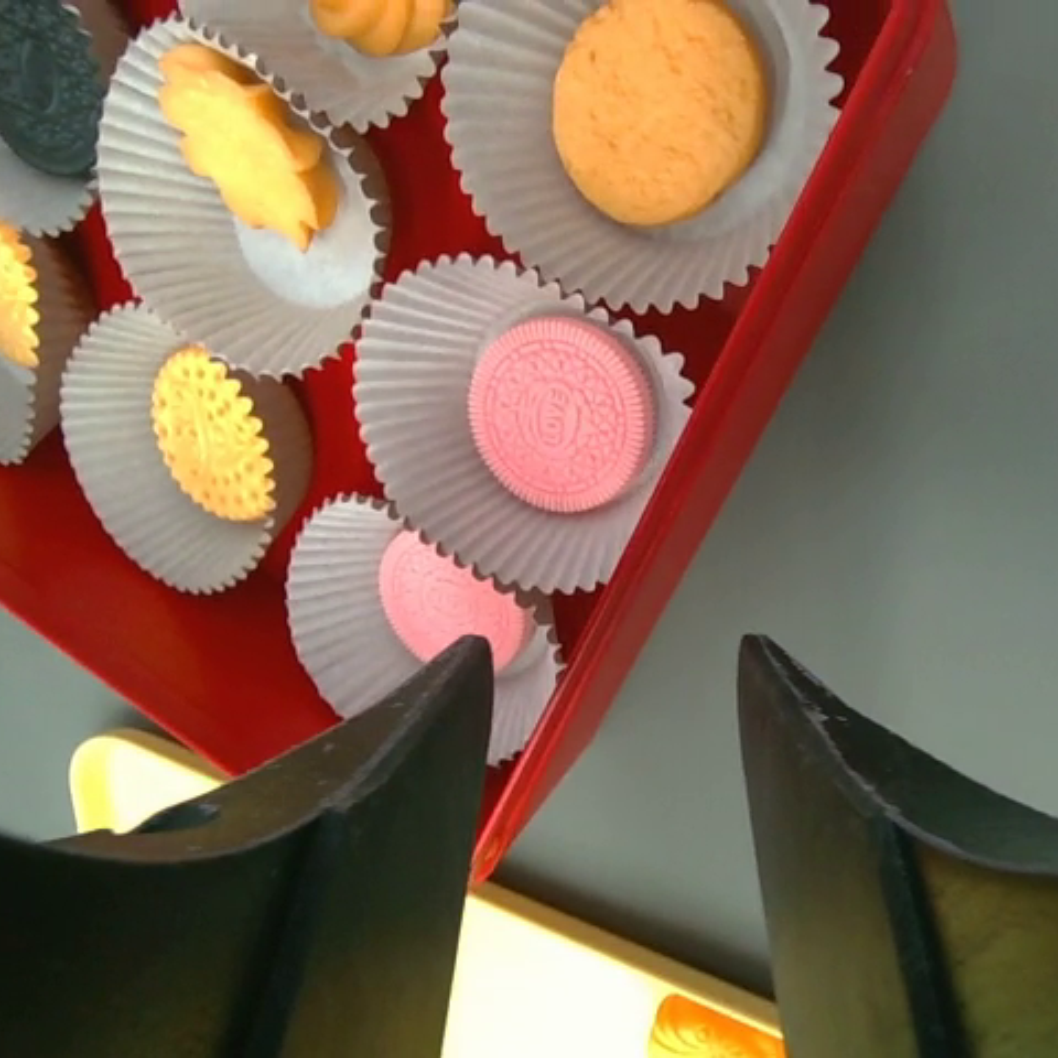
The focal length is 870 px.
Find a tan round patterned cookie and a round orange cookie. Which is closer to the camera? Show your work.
Tan round patterned cookie: at (210, 439), depth ≈ 22.9 cm
Round orange cookie: at (662, 82), depth ≈ 15.9 cm
Depths: 15.9 < 22.9
Closer: round orange cookie
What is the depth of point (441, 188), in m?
0.191
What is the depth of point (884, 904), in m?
0.068
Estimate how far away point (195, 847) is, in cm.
6.0
